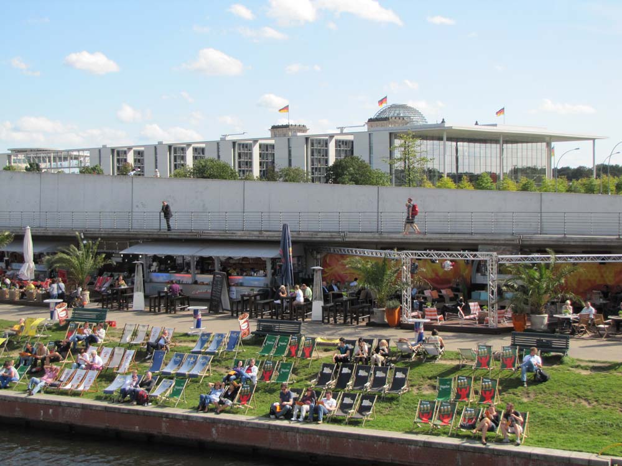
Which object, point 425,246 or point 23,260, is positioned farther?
point 23,260

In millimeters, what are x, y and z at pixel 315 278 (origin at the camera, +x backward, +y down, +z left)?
(-23047, 1470, -130)

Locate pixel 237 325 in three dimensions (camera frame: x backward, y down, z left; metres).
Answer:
(-22.81, 2.96, 2.33)

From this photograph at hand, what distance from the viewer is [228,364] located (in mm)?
18797

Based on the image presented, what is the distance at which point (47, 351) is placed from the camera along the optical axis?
65.6 ft

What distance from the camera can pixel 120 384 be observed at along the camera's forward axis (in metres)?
17.5

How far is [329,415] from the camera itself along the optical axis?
1509cm

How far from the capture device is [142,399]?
16672 millimetres

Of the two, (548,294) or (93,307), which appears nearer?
(548,294)

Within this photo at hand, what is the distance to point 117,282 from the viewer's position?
28062 mm

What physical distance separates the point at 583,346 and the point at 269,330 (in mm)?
8485

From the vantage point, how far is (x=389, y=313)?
71.6 ft

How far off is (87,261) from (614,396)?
19.7m

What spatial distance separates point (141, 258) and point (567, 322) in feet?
57.7

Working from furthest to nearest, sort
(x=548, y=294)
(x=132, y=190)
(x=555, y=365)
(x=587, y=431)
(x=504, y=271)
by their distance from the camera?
1. (x=132, y=190)
2. (x=504, y=271)
3. (x=548, y=294)
4. (x=555, y=365)
5. (x=587, y=431)

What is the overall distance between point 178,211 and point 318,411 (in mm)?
18962

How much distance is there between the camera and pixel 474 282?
995 inches

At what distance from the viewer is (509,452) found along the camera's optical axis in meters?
12.8

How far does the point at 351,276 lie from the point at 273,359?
8.69 metres

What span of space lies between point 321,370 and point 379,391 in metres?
1.64

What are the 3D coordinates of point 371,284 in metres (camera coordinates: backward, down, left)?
(-22.33, 1.60, -1.87)

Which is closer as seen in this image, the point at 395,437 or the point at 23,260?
the point at 395,437

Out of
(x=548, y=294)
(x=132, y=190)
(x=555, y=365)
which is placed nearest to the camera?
(x=555, y=365)
